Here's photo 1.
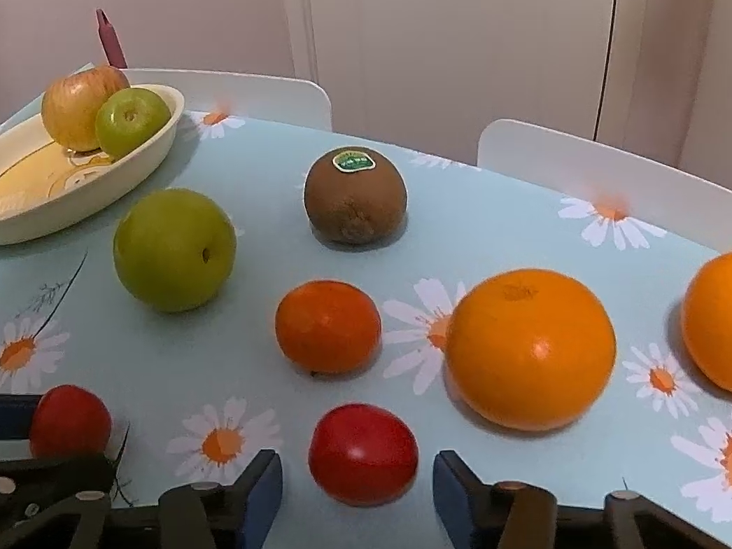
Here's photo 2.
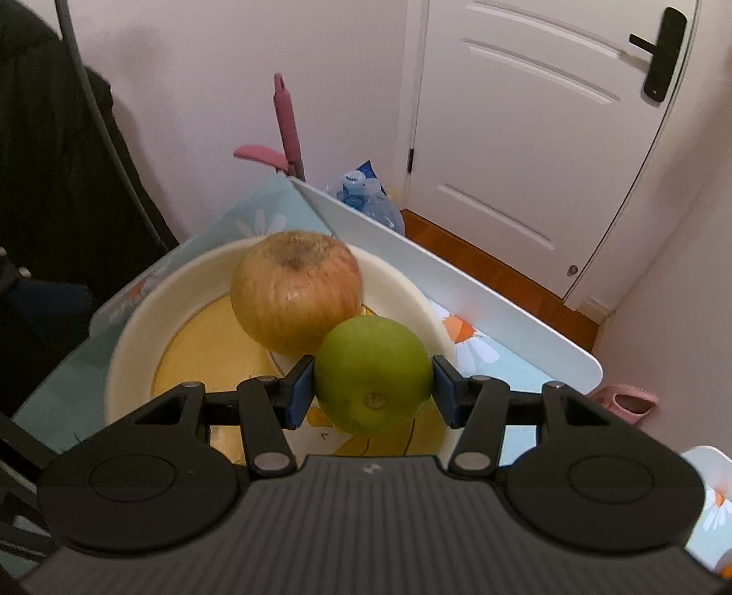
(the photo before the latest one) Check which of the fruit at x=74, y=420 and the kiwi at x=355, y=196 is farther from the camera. the kiwi
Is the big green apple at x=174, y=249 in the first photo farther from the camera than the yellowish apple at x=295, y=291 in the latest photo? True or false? true
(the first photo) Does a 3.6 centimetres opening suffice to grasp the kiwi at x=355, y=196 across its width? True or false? false
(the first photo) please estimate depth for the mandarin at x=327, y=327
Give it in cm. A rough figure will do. around 18 centimetres
